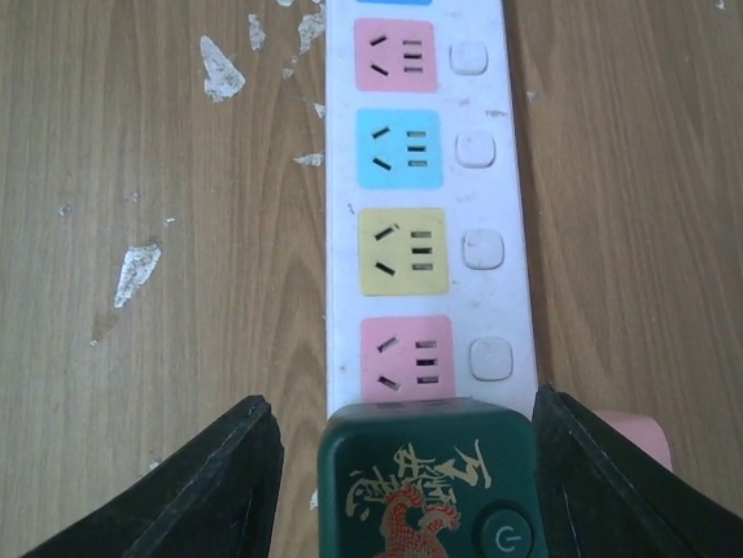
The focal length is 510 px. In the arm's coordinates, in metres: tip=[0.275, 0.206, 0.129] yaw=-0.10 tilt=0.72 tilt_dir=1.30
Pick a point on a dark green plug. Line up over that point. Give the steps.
Dark green plug: at (427, 487)
Where the gripper would land: (389, 411)
Error right in the picture ≈ 0.009 m
Error up in the picture ≈ -0.017 m
Picture right, in the arm's axes = (cos(yaw), sin(yaw)) = (cos(-0.10), sin(-0.10)) = (0.995, -0.100)
Picture up, in the arm's axes = (-sin(yaw), cos(yaw)) = (0.100, 0.995)
Move = error right × picture right + error up × picture up = 0.009 × (0.995, -0.100) + (-0.017) × (0.100, 0.995) = (0.007, -0.018) m
New position = tip + move = (0.275, 0.206) + (0.007, -0.018) = (0.282, 0.188) m
Distance to move = √(0.007² + (-0.018)²) = 0.019 m
Already lined up (within 0.02 m)? 0.019 < 0.02, so yes
